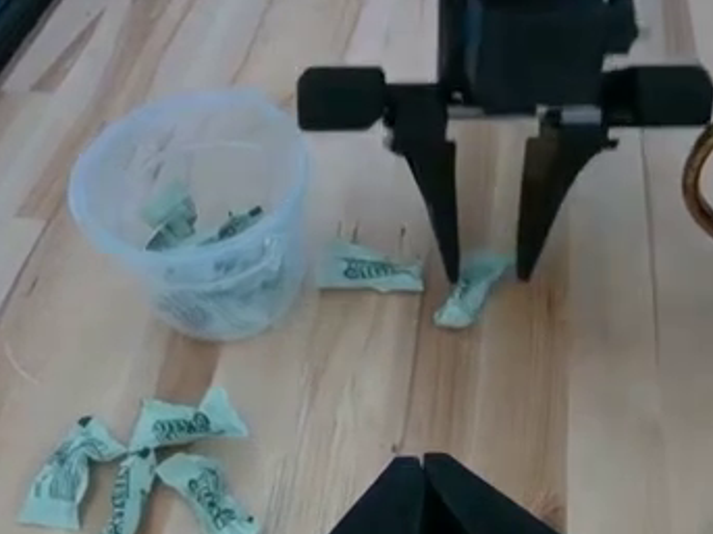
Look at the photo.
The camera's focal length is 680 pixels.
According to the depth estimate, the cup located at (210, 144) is 13.3 inches from the camera.
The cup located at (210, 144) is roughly 3.8 inches across.
